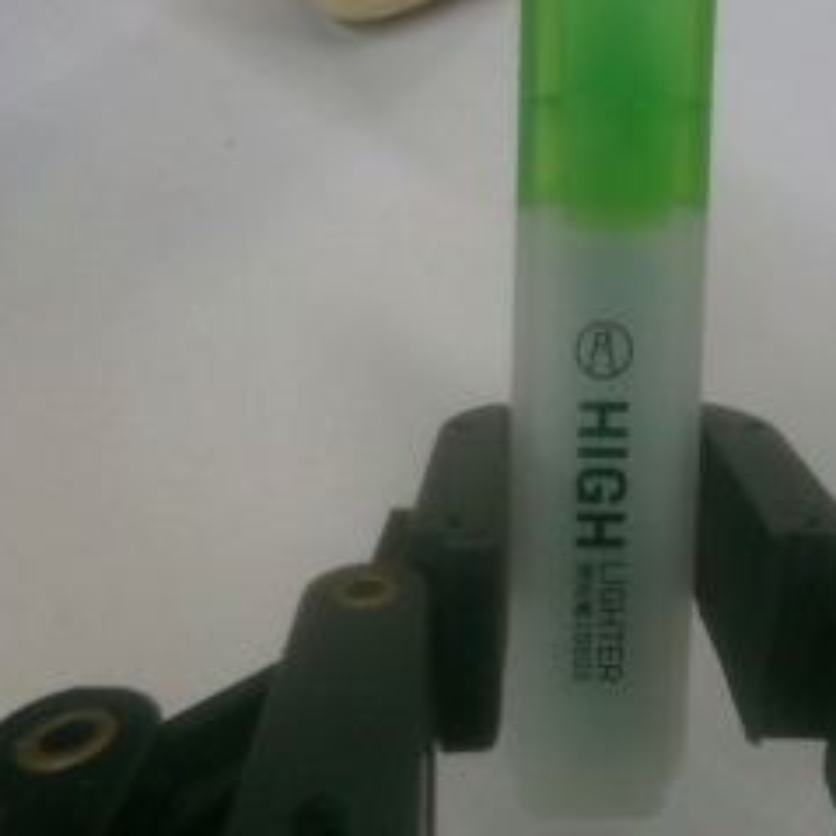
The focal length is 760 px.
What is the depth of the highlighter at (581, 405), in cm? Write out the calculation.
True span ≈ 2.1 cm
Edges: (517, 404), (699, 409)
Apparent span = √((699 − 517)² + (409 − 404)²) = 182 px
Depth = focal length × true span ÷ apparent span = 760 × 2.1 ÷ 182 = 8.8 cm
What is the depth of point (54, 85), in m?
0.262
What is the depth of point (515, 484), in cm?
9.1
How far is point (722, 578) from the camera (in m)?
0.086
